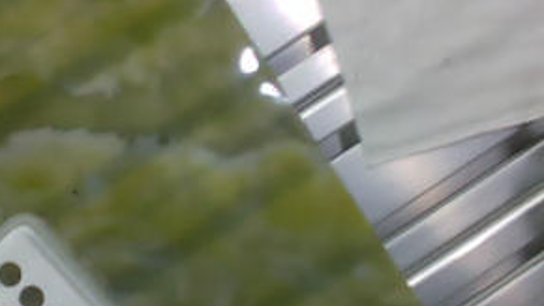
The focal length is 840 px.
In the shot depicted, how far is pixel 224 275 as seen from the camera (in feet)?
1.096

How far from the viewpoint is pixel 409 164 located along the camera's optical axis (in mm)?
352

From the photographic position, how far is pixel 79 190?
326 mm

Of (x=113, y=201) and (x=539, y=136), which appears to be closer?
(x=113, y=201)

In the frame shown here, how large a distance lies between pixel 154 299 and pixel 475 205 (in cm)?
13.6

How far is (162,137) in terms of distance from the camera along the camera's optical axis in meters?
0.333

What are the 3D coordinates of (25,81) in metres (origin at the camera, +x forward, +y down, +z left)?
(0.324, -0.028, 0.096)

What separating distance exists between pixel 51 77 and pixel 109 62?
0.077ft

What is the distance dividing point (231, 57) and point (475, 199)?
11.5cm

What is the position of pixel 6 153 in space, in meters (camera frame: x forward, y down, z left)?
(0.321, 0.000, 0.103)

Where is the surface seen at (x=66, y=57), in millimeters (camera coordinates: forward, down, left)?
(328, -38, 80)

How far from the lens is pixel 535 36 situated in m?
0.363

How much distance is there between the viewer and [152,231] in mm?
330

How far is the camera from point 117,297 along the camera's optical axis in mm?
326

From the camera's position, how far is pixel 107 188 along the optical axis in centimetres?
32.8

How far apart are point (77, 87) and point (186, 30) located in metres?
0.049

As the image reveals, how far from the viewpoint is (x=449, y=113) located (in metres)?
0.355

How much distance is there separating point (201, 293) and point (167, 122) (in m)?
0.069

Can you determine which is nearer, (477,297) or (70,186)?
(70,186)

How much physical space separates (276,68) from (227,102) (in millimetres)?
24
